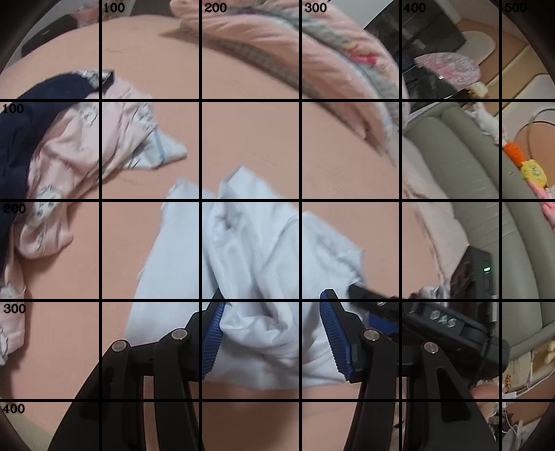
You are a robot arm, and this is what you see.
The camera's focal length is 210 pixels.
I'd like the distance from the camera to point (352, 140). Approximately 58.8cm.
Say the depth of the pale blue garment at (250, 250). Approximately 12.6cm.
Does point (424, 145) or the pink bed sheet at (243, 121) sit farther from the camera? Point (424, 145).
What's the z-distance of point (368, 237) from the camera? Approximately 34.7cm.
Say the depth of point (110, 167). Approximately 15.2cm.
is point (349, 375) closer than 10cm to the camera Yes.
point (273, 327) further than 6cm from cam Yes.
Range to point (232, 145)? Approximately 27.6cm.
